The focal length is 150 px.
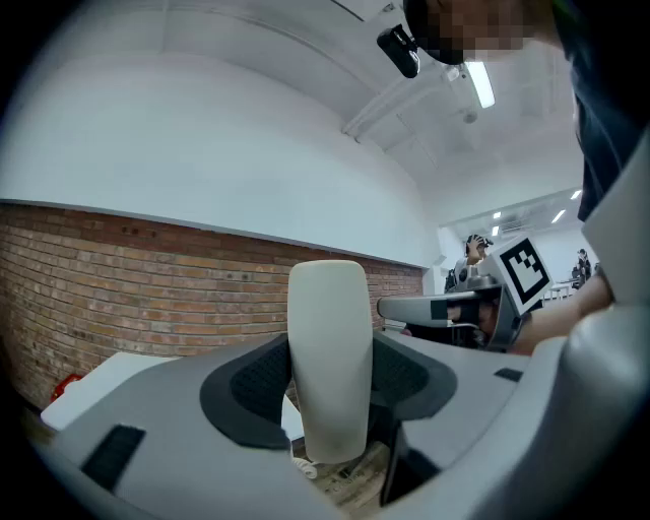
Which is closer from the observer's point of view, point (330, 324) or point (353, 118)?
point (330, 324)

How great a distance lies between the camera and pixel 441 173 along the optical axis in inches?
85.31

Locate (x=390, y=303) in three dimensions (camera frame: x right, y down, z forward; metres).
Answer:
(0.069, 0.048, 0.155)

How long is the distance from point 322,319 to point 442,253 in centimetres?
275.6

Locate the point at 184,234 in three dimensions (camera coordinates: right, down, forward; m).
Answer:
(-0.748, -0.130, 0.630)

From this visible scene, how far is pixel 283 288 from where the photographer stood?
3.051ft

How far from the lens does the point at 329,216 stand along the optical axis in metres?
1.063

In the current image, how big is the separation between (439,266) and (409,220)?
115.4 centimetres

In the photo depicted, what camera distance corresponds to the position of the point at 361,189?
1355mm

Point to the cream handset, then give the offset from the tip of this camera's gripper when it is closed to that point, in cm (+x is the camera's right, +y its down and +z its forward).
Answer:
(328, 345), offset (-0.7, -0.7, -3.5)

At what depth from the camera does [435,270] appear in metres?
2.201

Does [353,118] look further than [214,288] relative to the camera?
Yes

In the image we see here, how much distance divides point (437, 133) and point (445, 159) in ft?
2.622

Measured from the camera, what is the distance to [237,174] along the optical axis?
2.333 ft

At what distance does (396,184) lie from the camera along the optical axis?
1.891 m

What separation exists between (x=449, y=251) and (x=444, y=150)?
92.52 inches

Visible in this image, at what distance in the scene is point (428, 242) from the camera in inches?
89.14

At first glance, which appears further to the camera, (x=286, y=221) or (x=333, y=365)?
(x=286, y=221)
